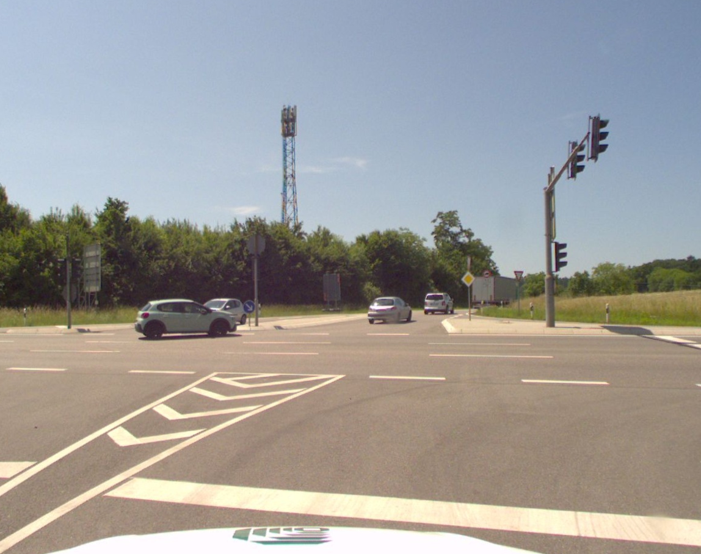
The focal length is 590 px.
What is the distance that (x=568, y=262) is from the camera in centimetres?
2491

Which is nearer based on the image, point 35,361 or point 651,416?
point 651,416

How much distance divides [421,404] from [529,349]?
9528mm

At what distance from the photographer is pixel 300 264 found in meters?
65.0

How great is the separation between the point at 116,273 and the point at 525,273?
3604 centimetres

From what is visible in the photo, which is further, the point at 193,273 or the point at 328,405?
the point at 193,273

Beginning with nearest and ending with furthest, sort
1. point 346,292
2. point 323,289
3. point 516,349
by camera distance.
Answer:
point 516,349 → point 323,289 → point 346,292

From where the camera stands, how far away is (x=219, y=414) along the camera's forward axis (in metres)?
7.84

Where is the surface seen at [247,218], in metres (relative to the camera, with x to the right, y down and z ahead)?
(-11.34, -6.13, 62.72)

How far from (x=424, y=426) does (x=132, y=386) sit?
572 centimetres

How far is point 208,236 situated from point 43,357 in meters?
46.4

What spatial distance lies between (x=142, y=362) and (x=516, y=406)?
9.25 meters

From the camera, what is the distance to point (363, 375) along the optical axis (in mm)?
12208

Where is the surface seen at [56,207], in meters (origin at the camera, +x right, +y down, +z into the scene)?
(-30.44, -7.13, 57.74)

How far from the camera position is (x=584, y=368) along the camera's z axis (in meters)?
13.7

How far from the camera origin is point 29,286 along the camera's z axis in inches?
1805

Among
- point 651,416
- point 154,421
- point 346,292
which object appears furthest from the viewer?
point 346,292

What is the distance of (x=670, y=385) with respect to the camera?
445 inches

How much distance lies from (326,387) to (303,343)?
9.03m

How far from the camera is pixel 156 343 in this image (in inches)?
779

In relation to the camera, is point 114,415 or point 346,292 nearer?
point 114,415

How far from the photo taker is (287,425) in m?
7.34

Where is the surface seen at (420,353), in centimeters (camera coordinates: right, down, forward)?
(181, 209, 1664)
